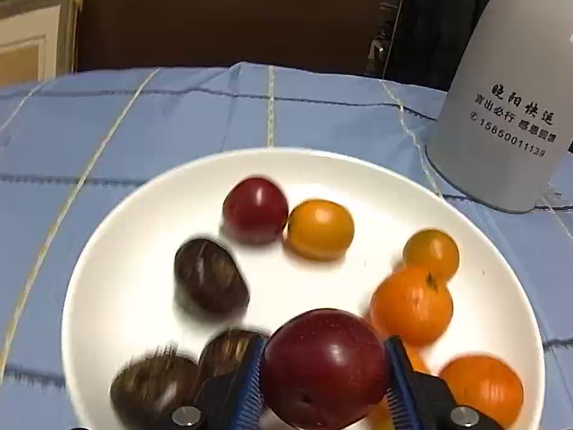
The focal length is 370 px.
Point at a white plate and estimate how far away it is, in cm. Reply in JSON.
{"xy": [128, 242], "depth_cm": 18.9}
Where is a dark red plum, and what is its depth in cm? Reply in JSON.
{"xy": [324, 370], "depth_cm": 9.8}
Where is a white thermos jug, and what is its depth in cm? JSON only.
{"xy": [536, 96], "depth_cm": 25.9}
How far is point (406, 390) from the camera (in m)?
0.09
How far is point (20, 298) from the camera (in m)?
0.17
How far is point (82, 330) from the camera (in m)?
0.14
